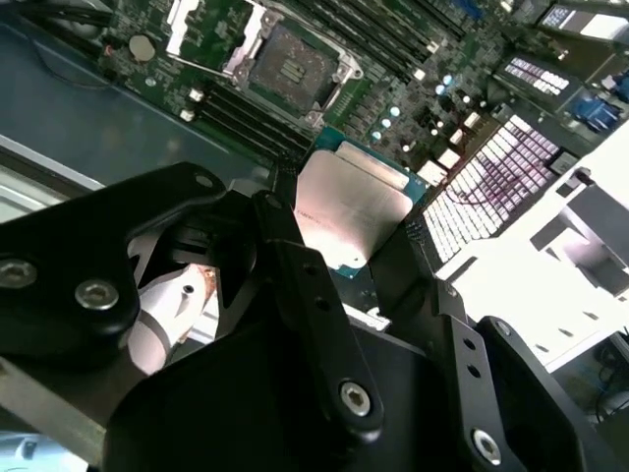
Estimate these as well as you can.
Let me know the depth of the point at (403, 174). In inches, please. Return JSON.
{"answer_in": 5.5}

Judge whether the point at (240, 208) lies more than 3in away from the camera. Return JSON.
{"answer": true}

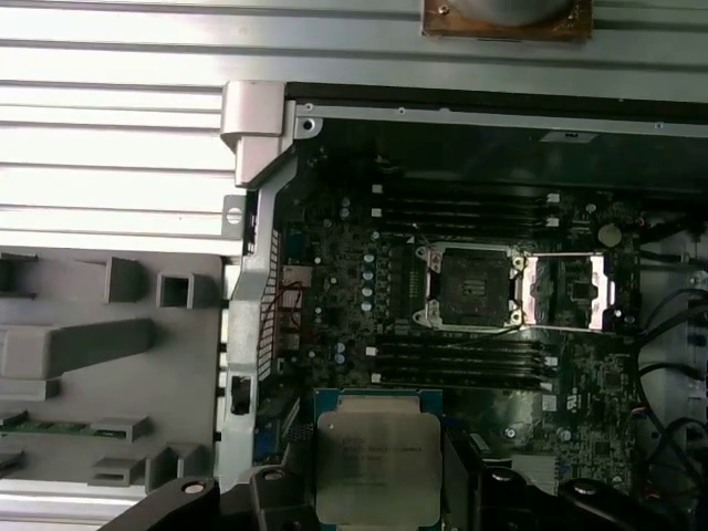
Let me know the depth of the point at (104, 196). In inches, please. Return JSON.
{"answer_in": 16.1}

Judge whether the point at (461, 194) lies more than 29in away from the camera. Return JSON.
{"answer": false}

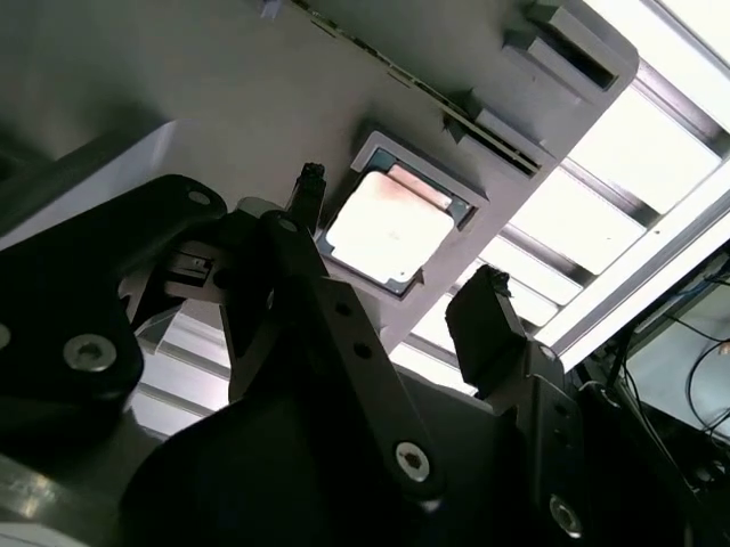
Let me know the depth of the point at (89, 45). In inches, please. Return JSON.
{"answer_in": 6.5}

Judge whether the point at (690, 79) lies more than 3in away from the camera. Return JSON.
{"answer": true}

